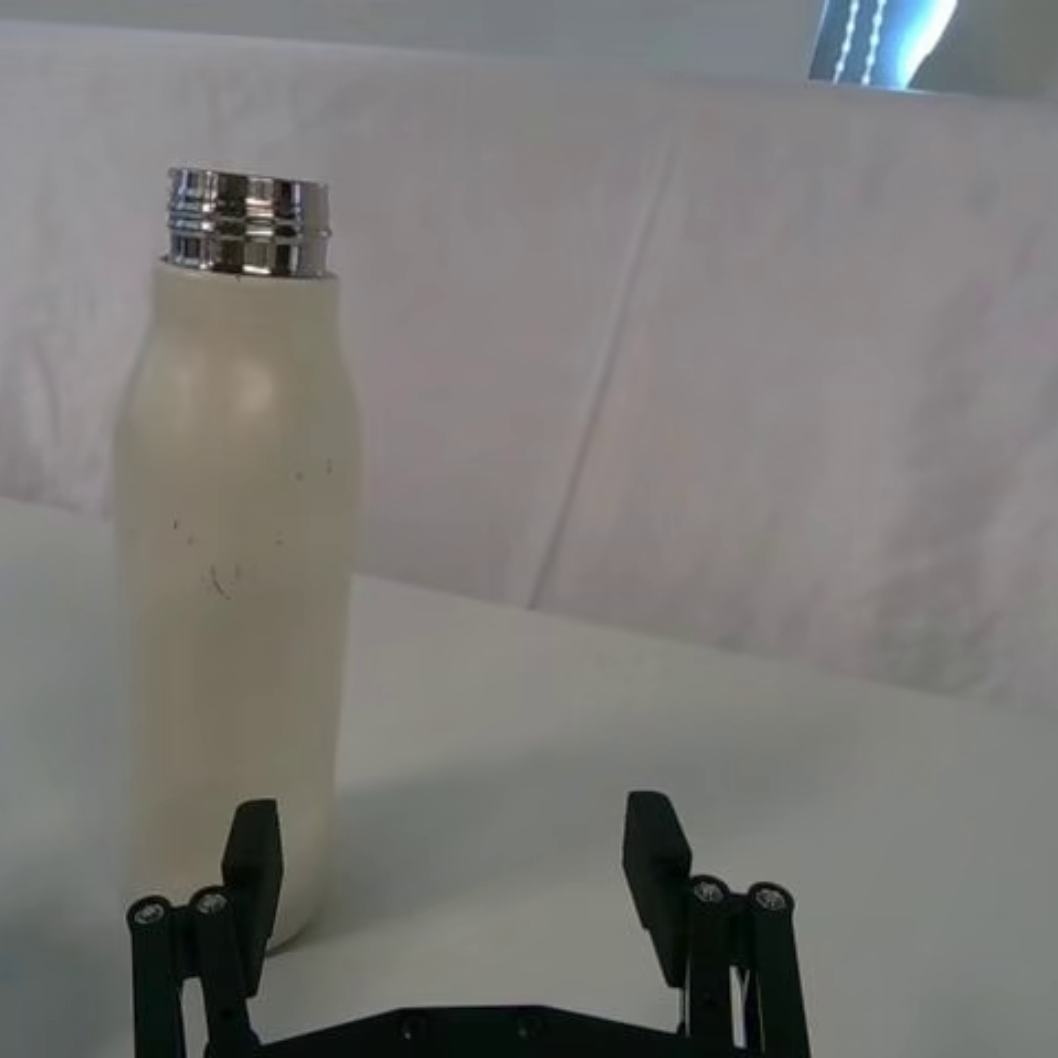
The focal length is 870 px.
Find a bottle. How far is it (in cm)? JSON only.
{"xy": [239, 417], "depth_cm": 20.5}
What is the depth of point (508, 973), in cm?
27.6
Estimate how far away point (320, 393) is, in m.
0.214
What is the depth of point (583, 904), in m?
0.308
